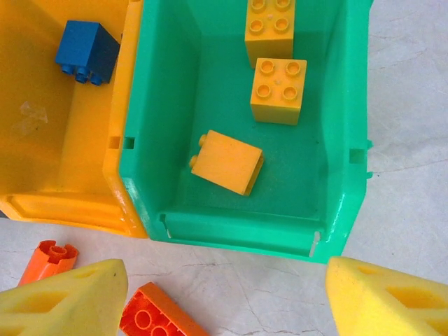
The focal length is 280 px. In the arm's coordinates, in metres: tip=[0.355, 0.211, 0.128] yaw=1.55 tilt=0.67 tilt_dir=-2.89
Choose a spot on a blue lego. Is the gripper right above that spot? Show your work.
Blue lego: pixel (87, 50)
Spot straight below the gripper: (252, 249)
Error right in the image ~ -0.125 m
Error up in the image ~ 0.152 m
Image right, in the arm's axes = (cos(yaw), sin(yaw)) = (cos(1.55), sin(1.55)) = (0.021, 1.000)
Image up, in the arm's axes = (-sin(yaw), cos(yaw)) = (-1.000, 0.021)
Move = error right * image right + error up * image up = -0.125 * (0.021, 1.000) + 0.152 * (-1.000, 0.021) = (-0.155, -0.122) m
Goal = tip + move = (0.355, 0.211) + (-0.155, -0.122) = (0.200, 0.089) m
Length of the move = sqrt((-0.155)**2 + (-0.122)**2) = 0.197 m
Lined up (within 0.02 m)? 0.197 >= 0.02, so no
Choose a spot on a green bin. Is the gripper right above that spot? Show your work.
Green bin: pixel (238, 234)
Spot straight below the gripper: (252, 249)
Error right in the image ~ -0.007 m
Error up in the image ~ 0.009 m
Image right, in the arm's axes = (cos(yaw), sin(yaw)) = (cos(1.55), sin(1.55)) = (0.021, 1.000)
Image up, in the arm's axes = (-sin(yaw), cos(yaw)) = (-1.000, 0.021)
Move = error right * image right + error up * image up = -0.007 * (0.021, 1.000) + 0.009 * (-1.000, 0.021) = (-0.009, -0.007) m
Goal = tip + move = (0.355, 0.211) + (-0.009, -0.007) = (0.346, 0.204) m
Length of the move = sqrt((-0.009)**2 + (-0.007)**2) = 0.011 m
Lined up (within 0.02 m)? 0.011 < 0.02, so yes
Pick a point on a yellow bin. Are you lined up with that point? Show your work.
Yellow bin: pixel (70, 203)
Spot straight below the gripper: (252, 249)
Error right in the image ~ -0.124 m
Error up in the image ~ 0.030 m
Image right, in the arm's axes = (cos(yaw), sin(yaw)) = (cos(1.55), sin(1.55)) = (0.021, 1.000)
Image up, in the arm's axes = (-sin(yaw), cos(yaw)) = (-1.000, 0.021)
Move = error right * image right + error up * image up = -0.124 * (0.021, 1.000) + 0.030 * (-1.000, 0.021) = (-0.033, -0.123) m
Goal = tip + move = (0.355, 0.211) + (-0.033, -0.123) = (0.322, 0.088) m
Length of the move = sqrt((-0.033)**2 + (-0.123)**2) = 0.127 m
Lined up (within 0.02 m)? 0.127 >= 0.02, so no
